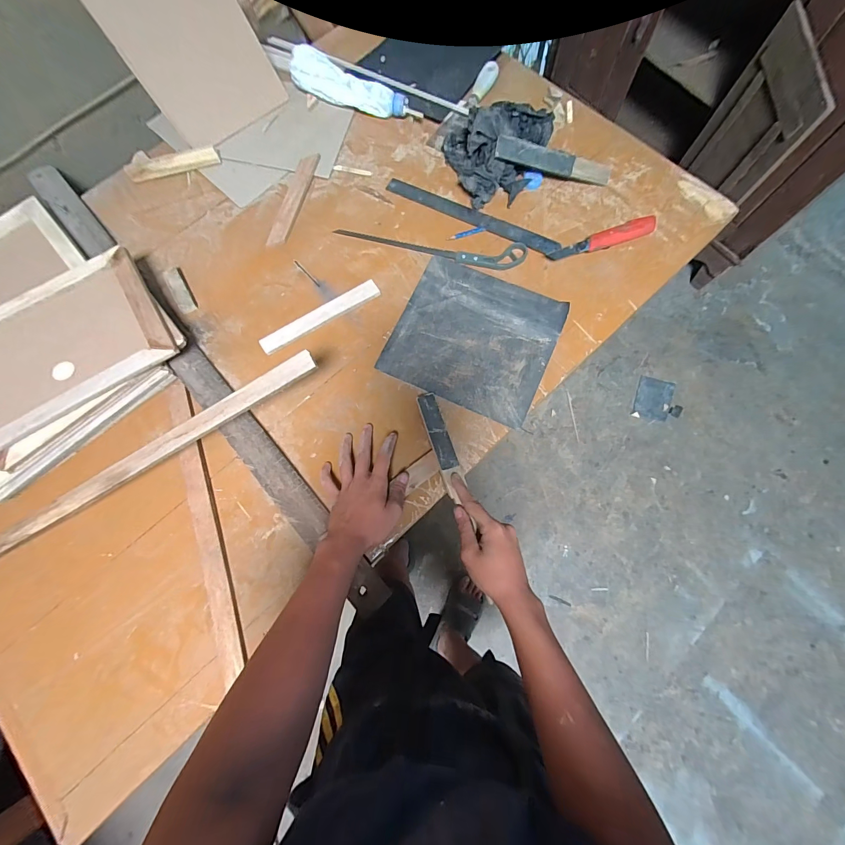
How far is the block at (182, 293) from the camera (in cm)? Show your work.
Opposite edges: (169, 268), (191, 313)
True size across the line of sight: about 8.3 cm
Size in pixels = sqrt((191 - 169)^2 + (313 - 268)^2) = 50 px
Focal length: about 370 px
Distance = focal length * true size / size in pixels = 370 * 8.3 / 50 = 61.4 cm
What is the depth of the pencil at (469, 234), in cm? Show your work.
Opposite edges: (448, 239), (484, 228)
True size across the line of sight: about 6.4 cm
Size in pixels = sqrt((484 - 448)^2 + (239 - 228)^2) = 38 px
Distance = focal length * true size / size in pixels = 370 * 6.4 / 38 = 62.3 cm
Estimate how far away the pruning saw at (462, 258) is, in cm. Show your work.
Opposite edges: (332, 233), (527, 248)
True size across the line of sight: about 33.0 cm
Size in pixels = sqrt((527 - 332)^2 + (248 - 233)^2) = 196 px
Distance = focal length * true size / size in pixels = 370 * 33.0 / 196 = 62.3 cm
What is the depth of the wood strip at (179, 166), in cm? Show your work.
Opposite edges: (125, 170), (217, 152)
True size across the line of sight: about 17.2 cm
Size in pixels = sqrt((217 - 125)^2 + (170 - 152)^2) = 94 px
Distance = focal length * true size / size in pixels = 370 * 17.2 / 94 = 67.7 cm
